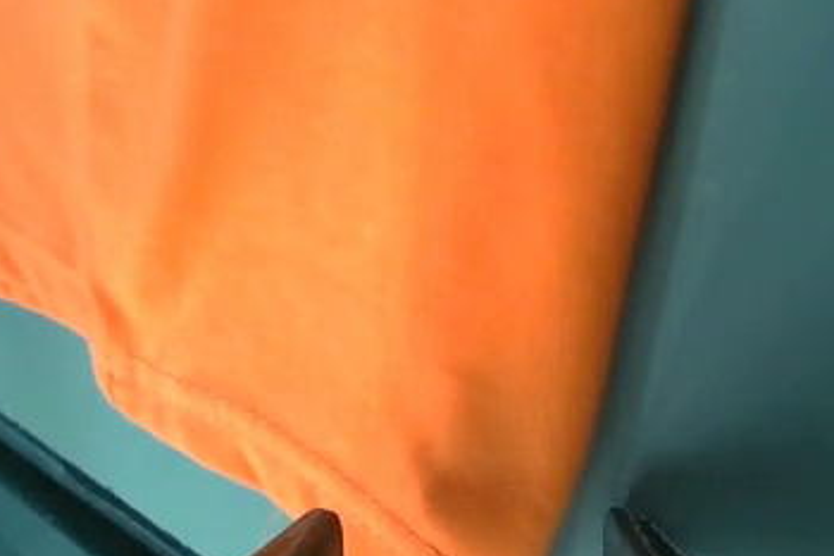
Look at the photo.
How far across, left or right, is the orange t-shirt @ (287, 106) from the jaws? It's 3.0 cm to the left.
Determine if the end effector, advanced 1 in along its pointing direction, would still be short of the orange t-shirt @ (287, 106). yes
